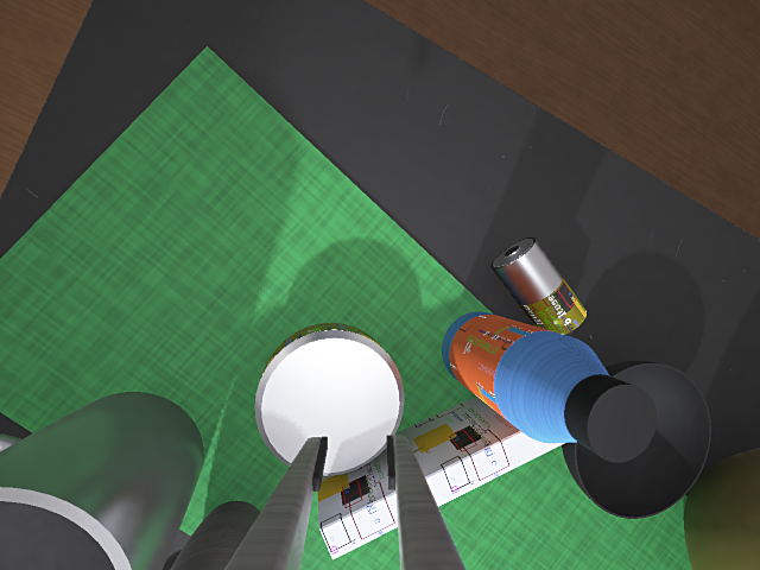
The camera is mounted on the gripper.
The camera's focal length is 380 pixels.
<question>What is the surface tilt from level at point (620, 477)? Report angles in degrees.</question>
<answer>48</answer>
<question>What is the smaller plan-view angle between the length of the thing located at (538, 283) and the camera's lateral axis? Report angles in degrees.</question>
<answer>51</answer>
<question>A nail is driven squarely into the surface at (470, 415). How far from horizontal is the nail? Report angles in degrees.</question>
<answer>0</answer>
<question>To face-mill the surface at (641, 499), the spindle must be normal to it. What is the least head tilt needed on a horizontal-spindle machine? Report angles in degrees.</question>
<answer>15</answer>
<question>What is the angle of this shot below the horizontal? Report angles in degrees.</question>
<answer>79</answer>
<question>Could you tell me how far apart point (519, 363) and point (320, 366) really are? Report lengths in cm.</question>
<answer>10.4</answer>
